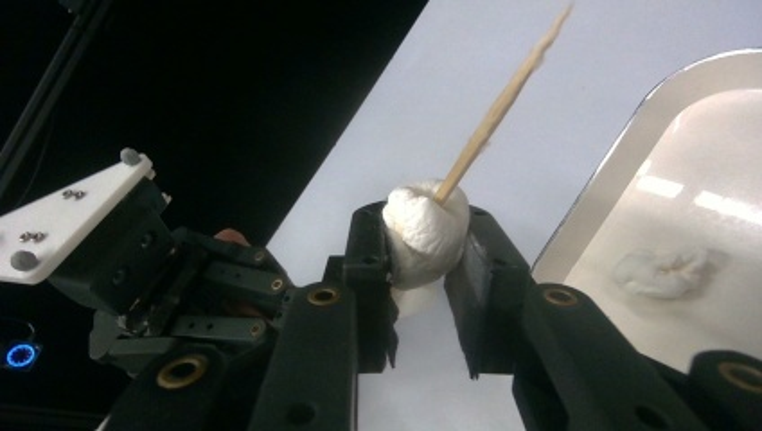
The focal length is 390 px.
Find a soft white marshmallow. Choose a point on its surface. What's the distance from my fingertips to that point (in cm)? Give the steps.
Where the fingertips would meet: at (411, 238), depth ≈ 11.2 cm
Soft white marshmallow: at (426, 225), depth ≈ 8.8 cm
Ahead = object depth − fingertip depth = 8.8 − 11.2 = -2.4 cm
Right of the fingertips ≈ 0.2 cm
Down from the fingertips ≈ -0.4 cm
Total distance = √(ahead² + right² + down²) = √((-2.4)² + 0.2² + (-0.4)²) = 2.4 cm
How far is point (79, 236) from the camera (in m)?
0.144
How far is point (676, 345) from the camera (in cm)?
15.3
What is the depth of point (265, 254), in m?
0.192
